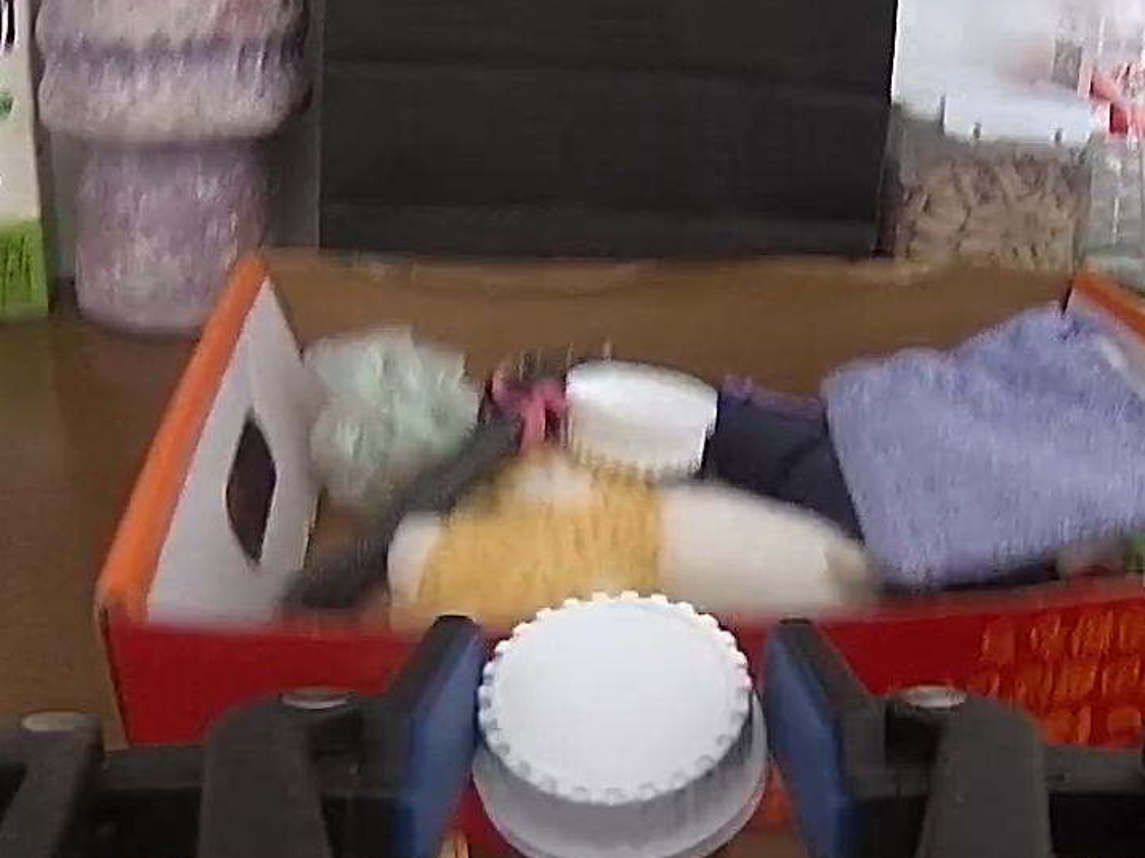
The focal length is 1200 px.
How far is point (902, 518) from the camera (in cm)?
29.9
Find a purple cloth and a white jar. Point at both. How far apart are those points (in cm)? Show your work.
Purple cloth: at (1007, 457), depth ≈ 31.7 cm
White jar: at (634, 414), depth ≈ 31.4 cm
Difference in the image plane ≈ 10.3 cm
Depth difference = 31.7 − 31.4 = 0.3 cm
Distance = √(difference in the image plane² + depth difference²) = √(10.3² + 0.3²) = 10.3 cm
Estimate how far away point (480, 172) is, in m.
0.527
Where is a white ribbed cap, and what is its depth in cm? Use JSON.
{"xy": [611, 709], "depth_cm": 13.4}
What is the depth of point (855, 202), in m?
0.540
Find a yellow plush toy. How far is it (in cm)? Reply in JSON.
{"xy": [542, 539], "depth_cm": 27.7}
